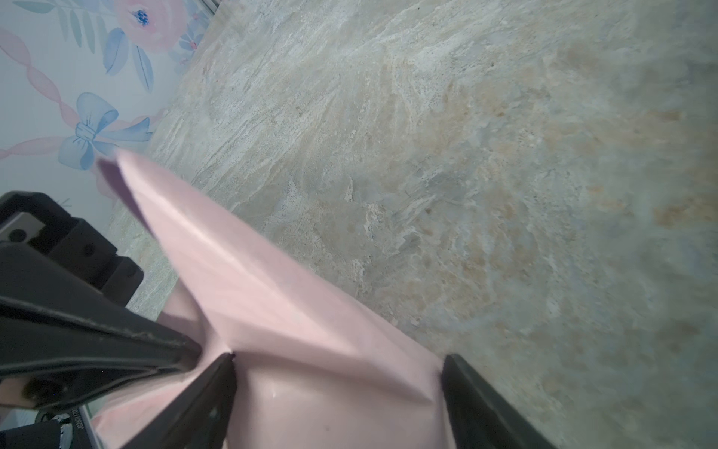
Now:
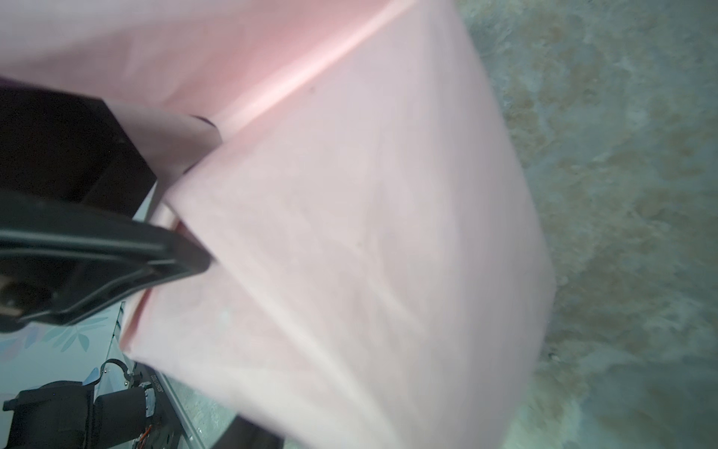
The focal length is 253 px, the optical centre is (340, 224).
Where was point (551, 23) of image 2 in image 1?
[506, 201]
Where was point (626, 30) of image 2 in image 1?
[554, 234]
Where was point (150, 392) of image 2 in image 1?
[68, 428]
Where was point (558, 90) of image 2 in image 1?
[504, 260]
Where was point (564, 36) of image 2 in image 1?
[514, 216]
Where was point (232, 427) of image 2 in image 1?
on the gripper
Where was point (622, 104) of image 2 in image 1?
[544, 293]
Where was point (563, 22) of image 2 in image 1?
[514, 204]
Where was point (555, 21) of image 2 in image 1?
[509, 201]
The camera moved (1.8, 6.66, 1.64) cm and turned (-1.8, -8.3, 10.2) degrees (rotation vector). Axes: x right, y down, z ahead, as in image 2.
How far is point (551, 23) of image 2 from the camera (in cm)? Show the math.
Match in image 1: (506, 201)
Lens distortion: small, but non-square pixels can throw off triangulation
Depth ≈ 15.0 cm
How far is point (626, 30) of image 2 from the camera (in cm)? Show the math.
Match in image 1: (554, 234)
Lens distortion: small, but non-square pixels can throw off triangulation
Depth ≈ 12.9 cm
